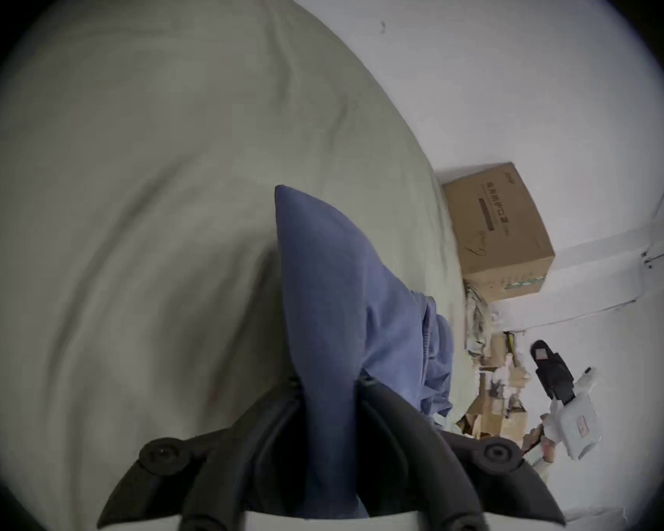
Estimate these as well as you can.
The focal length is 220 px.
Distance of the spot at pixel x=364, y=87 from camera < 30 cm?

no

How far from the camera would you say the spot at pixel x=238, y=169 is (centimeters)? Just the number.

13.6

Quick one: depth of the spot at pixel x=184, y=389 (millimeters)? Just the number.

81

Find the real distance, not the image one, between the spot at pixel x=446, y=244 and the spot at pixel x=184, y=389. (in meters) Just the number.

0.808

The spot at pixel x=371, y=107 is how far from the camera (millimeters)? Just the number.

457

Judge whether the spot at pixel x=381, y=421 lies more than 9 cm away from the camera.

no

